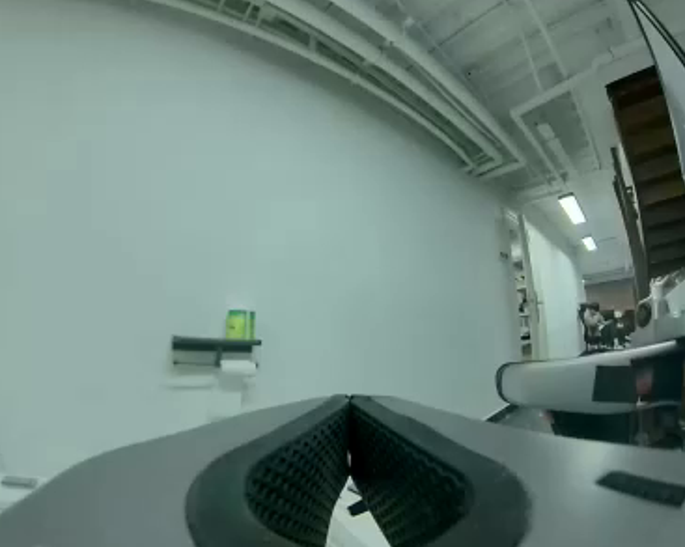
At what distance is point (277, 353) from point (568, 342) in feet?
15.048

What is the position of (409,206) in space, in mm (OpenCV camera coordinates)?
(430, -429, 1739)

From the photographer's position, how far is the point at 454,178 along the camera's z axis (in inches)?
87.12

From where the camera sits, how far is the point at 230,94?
110.6 cm

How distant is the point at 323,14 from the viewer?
1073 millimetres

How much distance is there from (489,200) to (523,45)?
1.523 meters

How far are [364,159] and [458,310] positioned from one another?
1.200 metres

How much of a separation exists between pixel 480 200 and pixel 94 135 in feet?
9.195

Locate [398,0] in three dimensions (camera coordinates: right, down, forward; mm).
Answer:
(309, -1511, 1158)

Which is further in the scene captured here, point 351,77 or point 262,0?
point 351,77

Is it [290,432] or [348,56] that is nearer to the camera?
[290,432]

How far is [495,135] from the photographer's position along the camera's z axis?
1.849 m

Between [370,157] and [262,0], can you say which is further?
[370,157]

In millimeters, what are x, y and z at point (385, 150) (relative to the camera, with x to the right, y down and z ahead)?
(275, -790, 1694)

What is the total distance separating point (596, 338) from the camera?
4280 mm

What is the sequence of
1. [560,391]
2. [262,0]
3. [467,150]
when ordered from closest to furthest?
1. [560,391]
2. [262,0]
3. [467,150]

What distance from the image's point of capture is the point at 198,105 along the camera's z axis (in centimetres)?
101.0

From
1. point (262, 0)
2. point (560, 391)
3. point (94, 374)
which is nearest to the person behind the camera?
point (560, 391)

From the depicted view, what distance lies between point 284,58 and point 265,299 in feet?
4.376

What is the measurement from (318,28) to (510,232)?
2.694 meters

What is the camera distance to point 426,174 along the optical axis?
1941 mm

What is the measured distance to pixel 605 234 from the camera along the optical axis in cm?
365.0

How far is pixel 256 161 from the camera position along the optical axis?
114.4 cm
